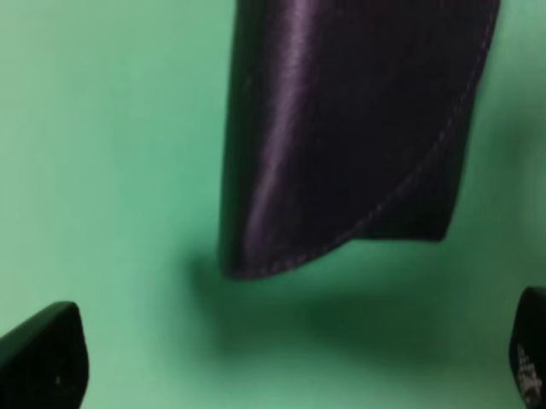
### What's the depth of point (x=375, y=244) in this frame?
Approximately 176 millimetres.

### Camera-to-point (x=303, y=363) range?
Approximately 191 millimetres.

### Depth of point (x=404, y=286) from the viewer?
Approximately 181 millimetres.

### What's the spatial distance between point (x=404, y=286) and point (x=72, y=233)?
Approximately 116 millimetres.

